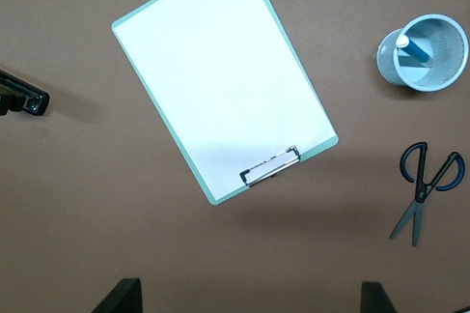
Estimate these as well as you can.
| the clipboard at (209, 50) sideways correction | 8.7 centimetres left |
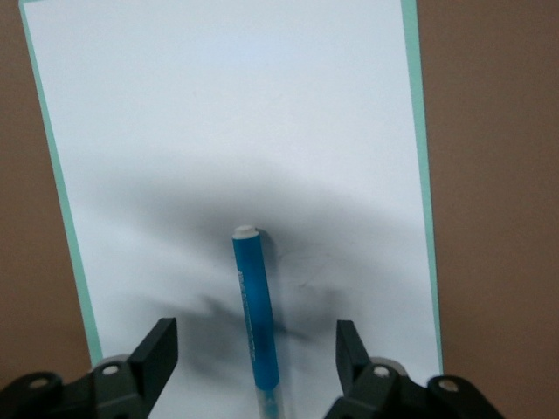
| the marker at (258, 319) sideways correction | 0.2 centimetres left |
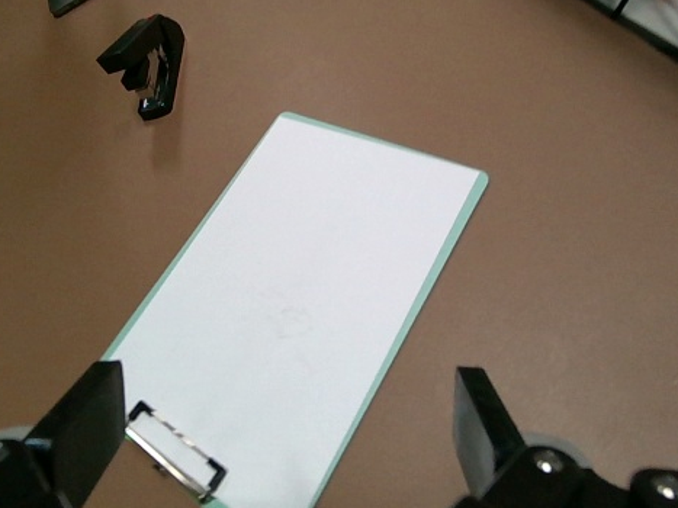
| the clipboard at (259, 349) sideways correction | 4.1 centimetres left |
